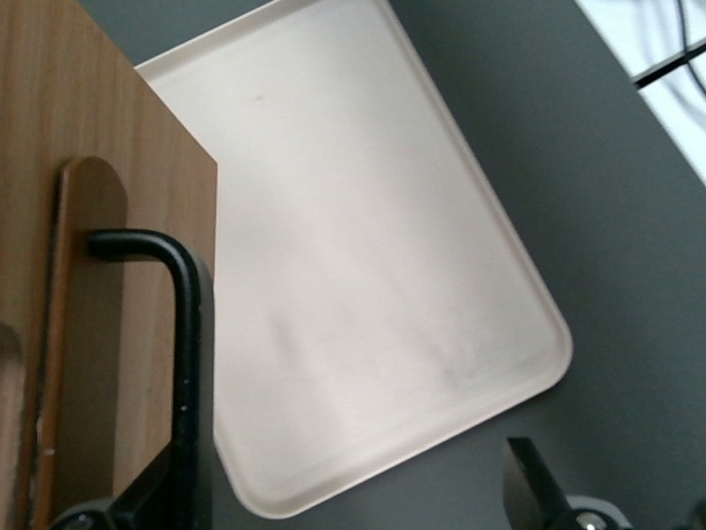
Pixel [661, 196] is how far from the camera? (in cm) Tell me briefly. Along the camera's viewing axis, pixel [661, 196] is 39.6 cm out.
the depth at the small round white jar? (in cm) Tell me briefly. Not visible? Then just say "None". None
